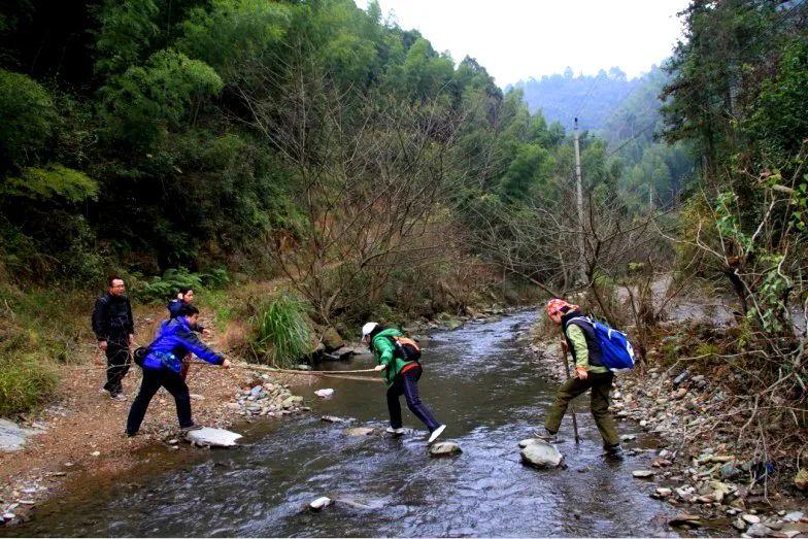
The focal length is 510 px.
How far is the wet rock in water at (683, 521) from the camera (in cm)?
401.2
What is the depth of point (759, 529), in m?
3.75
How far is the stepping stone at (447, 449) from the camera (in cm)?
589.8
